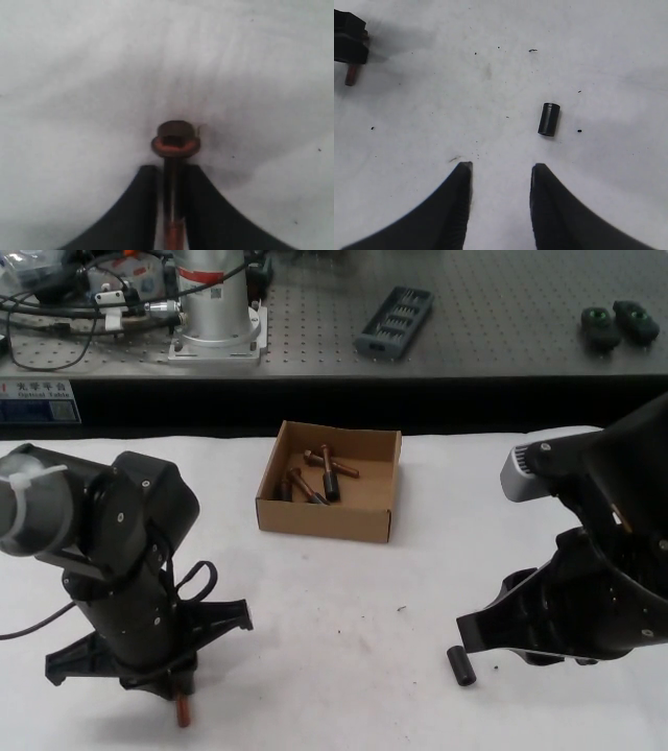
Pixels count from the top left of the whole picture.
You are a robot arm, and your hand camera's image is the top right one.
Q1. What's the depth of pixel (550, 115) in this frame?
A) 276 mm
B) 183 mm
A1. A

Q2. Is pixel (491, 12) more distant from the camera than 700 mm?
A) No
B) Yes
A2. A

Q3. quick q: the short black sleeve at pixel (549, 119) farther from cam than pixel (523, 12)?
A) No
B) Yes
A3. A

Q4. camera to pixel (562, 131) distance pls
A) 66 mm
B) 31 mm
C) 288 mm
D) 137 mm
A4. C

Q5. How far does the camera sit from pixel (388, 96)?
A) 73 mm
B) 154 mm
C) 326 mm
D) 35 mm
A5. C

Q6. How far away from the viewer does pixel (480, 192) sit?
A) 286 mm
B) 886 mm
C) 503 mm
D) 1561 mm
A6. A

Q7. If I'm looking through this camera, how far away is pixel (425, 107)?
A) 509 mm
B) 316 mm
A7. B

